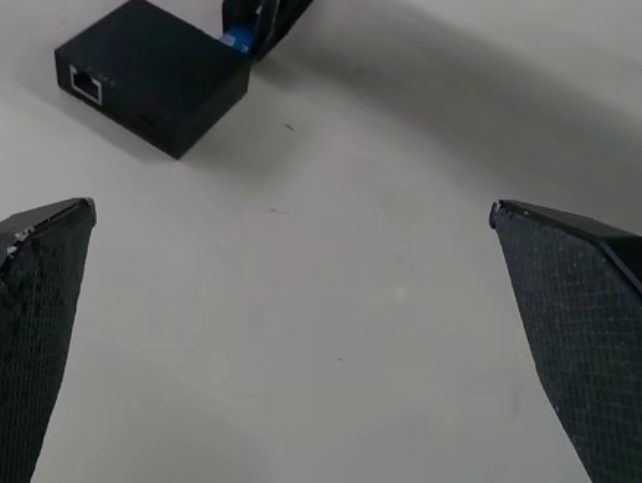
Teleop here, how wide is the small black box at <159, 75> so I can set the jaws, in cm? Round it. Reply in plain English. The estimated width of the small black box at <159, 75> is 6cm.
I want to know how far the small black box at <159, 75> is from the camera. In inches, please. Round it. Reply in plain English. In this image, the depth of the small black box at <159, 75> is roughly 8in.
